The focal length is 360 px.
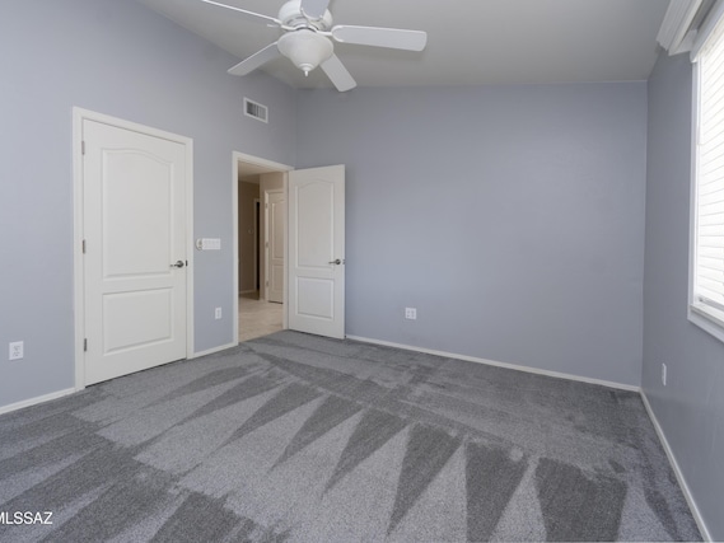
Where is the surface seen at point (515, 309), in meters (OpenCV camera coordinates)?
(1.45, 0.36, 3.46)

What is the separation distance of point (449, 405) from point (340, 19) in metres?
2.95

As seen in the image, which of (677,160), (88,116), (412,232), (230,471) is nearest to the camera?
(230,471)

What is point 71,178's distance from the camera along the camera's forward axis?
2.57 metres

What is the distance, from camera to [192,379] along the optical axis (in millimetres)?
2941

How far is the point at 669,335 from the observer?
2.23 metres

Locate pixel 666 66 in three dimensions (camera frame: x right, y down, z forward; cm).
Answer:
(196, -133, 240)

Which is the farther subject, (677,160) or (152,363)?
(152,363)

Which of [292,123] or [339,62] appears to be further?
[292,123]

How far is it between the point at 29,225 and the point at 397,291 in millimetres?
3211

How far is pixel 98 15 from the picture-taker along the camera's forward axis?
2653mm

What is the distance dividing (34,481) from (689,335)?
10.8 ft

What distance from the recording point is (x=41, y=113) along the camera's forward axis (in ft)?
7.83

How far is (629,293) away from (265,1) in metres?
3.63

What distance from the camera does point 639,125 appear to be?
2971 millimetres

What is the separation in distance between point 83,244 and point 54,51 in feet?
4.46

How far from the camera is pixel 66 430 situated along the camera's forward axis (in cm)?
210

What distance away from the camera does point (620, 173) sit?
3039 millimetres

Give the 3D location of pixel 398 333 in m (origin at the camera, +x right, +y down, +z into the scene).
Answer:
(0.41, 0.71, 4.08)

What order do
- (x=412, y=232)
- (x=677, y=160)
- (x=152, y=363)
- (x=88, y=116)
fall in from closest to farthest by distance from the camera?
(x=677, y=160), (x=88, y=116), (x=152, y=363), (x=412, y=232)

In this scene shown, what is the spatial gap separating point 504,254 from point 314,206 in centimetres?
224

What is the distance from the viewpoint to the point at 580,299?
3.21m

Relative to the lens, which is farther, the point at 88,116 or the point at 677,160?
the point at 88,116
